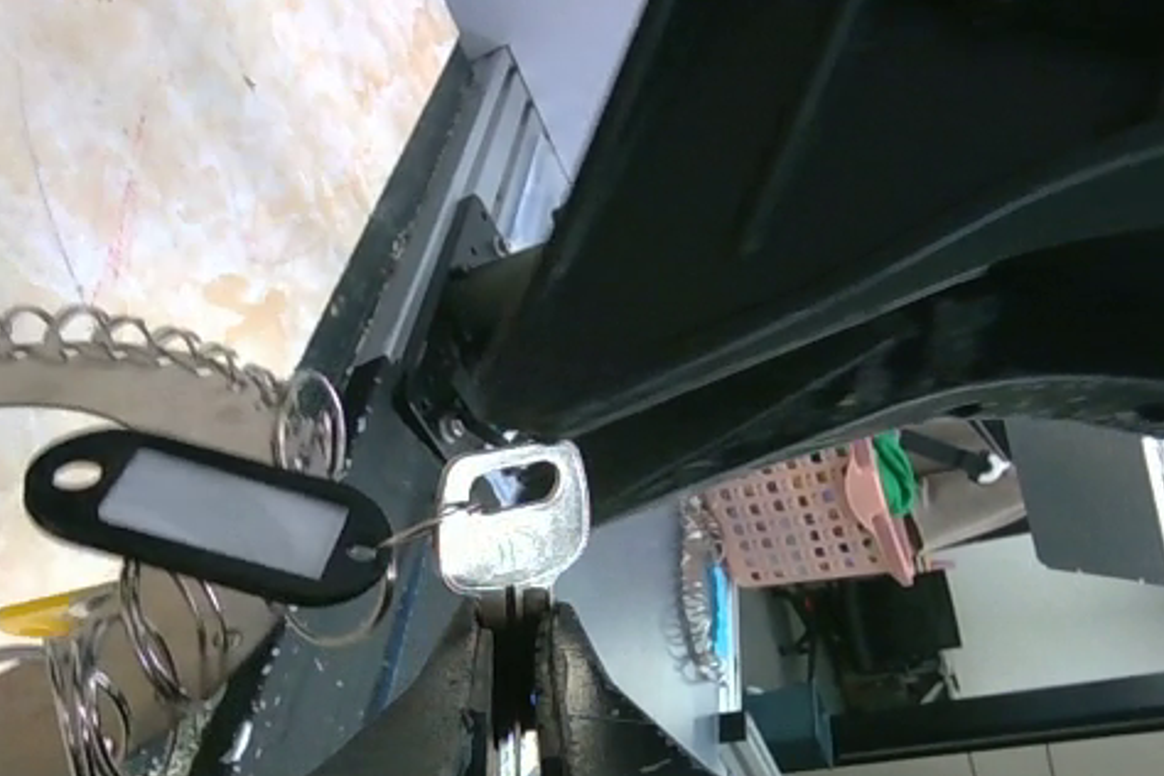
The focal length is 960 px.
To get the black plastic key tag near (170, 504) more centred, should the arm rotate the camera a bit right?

no

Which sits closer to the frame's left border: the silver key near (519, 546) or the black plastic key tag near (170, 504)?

the black plastic key tag

